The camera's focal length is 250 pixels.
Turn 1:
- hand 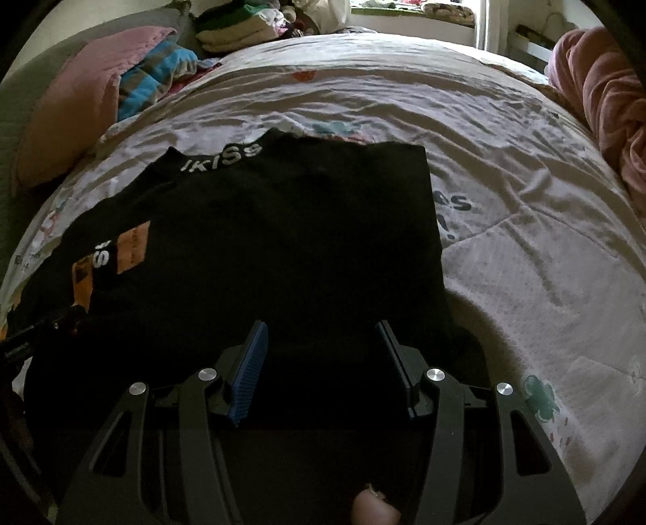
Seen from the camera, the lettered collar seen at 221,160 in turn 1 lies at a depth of 220 mm.
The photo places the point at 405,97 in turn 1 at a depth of 270 mm.
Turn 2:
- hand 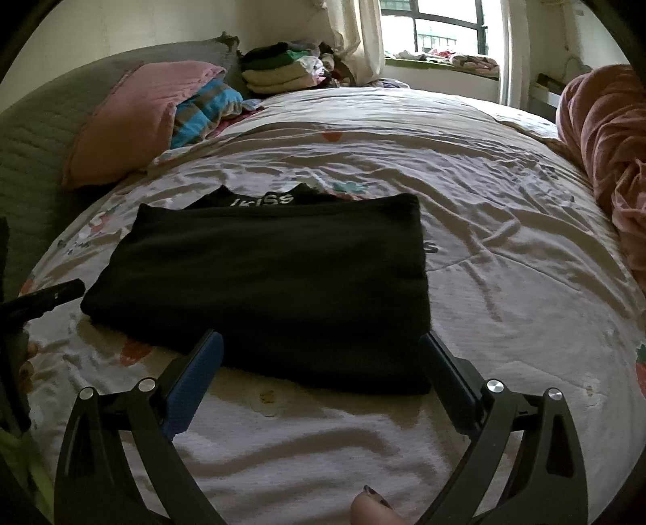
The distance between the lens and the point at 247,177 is 418 mm.
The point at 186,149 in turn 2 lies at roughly 539 mm from the camera.
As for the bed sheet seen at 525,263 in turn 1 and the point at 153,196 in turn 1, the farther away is the point at 153,196 in turn 1.
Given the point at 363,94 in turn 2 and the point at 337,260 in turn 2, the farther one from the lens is the point at 363,94 in turn 2.
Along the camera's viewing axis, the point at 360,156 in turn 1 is 189 mm out.
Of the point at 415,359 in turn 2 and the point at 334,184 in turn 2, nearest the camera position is the point at 415,359 in turn 2.
